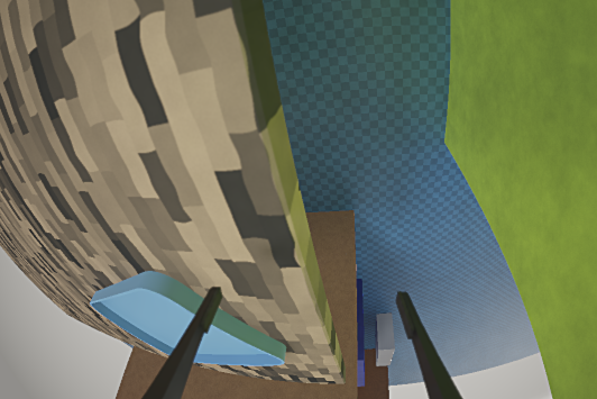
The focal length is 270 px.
Lining my fingers up with the tray at <177, 320> takes a sideways move of 135 millimetres to the left.
Pixel <54, 239> lies ahead of the gripper tips, along the gripper axis, by 61 millimetres.
Relative to the jaws, the side-to-side position of pixel <54, 239> is 259 millimetres to the left.
To be level with the tray at <177, 320>, the gripper must still advance 77 millimetres.
Relative to the jaws, the side-to-side position of pixel <131, 263> is 137 millimetres to the left.
From the end effector fingertips to pixel <192, 182> it is 70 millimetres.
